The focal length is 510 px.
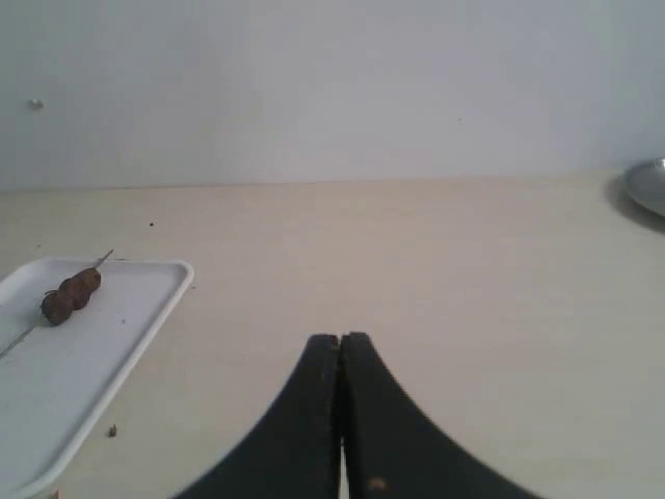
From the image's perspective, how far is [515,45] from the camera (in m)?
0.578

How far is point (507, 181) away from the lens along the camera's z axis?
0.649 metres

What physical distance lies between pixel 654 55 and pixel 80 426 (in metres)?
0.655

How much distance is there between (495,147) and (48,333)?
0.525 m

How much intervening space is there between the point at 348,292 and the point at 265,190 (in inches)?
10.32

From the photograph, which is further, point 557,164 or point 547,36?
point 557,164

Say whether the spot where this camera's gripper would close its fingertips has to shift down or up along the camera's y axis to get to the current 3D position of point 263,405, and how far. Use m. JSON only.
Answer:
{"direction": "down", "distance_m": 0.089}

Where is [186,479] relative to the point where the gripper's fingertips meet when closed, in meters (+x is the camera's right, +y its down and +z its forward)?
(-0.089, 0.118, 0.194)

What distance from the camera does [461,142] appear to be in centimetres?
64.2

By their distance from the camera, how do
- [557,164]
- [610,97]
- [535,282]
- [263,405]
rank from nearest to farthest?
[263,405], [535,282], [610,97], [557,164]

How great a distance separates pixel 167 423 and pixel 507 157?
0.497 metres

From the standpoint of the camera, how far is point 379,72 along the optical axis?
23.90 inches

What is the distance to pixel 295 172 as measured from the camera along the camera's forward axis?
27.08 inches

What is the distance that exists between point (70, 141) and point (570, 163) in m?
0.655

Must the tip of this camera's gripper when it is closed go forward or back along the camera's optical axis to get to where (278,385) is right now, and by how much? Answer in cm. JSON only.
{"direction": "forward", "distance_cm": 25.5}

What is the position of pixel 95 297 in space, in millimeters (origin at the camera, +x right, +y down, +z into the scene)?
(-223, 65, 488)

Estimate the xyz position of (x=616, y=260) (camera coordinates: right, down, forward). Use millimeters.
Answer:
(263, 29, 475)

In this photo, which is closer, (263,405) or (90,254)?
(263,405)

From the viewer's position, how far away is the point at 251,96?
0.639 meters

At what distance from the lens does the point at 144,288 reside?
499 millimetres

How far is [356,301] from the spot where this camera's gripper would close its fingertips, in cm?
33.6

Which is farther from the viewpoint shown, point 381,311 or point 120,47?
point 120,47

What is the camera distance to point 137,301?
47.9 centimetres

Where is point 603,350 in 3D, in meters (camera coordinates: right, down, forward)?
(0.198, 0.088, 0.376)

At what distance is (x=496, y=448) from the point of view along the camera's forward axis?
312mm

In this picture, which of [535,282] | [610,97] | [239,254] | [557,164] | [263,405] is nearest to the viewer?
[263,405]

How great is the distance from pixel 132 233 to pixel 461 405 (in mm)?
428
